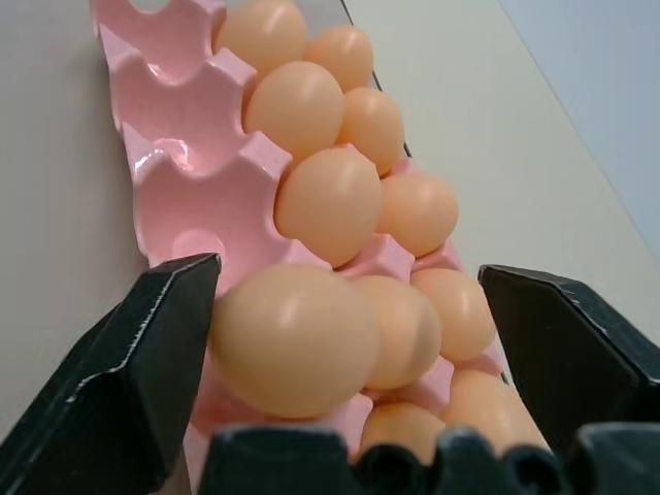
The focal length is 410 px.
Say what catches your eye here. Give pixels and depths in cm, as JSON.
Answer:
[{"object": "egg", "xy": [294, 339], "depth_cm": 9.1}]

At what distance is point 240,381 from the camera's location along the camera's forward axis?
0.09m

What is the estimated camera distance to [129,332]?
6.1 centimetres

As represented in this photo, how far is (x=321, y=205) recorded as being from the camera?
0.14 meters

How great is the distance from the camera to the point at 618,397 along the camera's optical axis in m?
0.06

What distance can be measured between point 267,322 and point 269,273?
1.2 cm

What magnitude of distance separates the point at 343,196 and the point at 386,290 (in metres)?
0.04

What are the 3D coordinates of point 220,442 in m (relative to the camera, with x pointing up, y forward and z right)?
(-0.025, 0.051, -0.013)

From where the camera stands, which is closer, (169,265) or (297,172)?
(169,265)

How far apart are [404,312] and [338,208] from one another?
0.04 meters

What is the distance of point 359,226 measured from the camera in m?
0.15

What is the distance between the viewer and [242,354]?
0.299ft

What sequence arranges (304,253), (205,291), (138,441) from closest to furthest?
1. (138,441)
2. (205,291)
3. (304,253)

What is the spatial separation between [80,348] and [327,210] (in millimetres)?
91

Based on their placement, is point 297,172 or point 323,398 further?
point 297,172

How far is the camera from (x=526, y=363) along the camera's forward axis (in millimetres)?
82

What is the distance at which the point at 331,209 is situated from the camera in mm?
140

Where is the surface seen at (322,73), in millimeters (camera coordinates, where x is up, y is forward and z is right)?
(69, 160, -1)
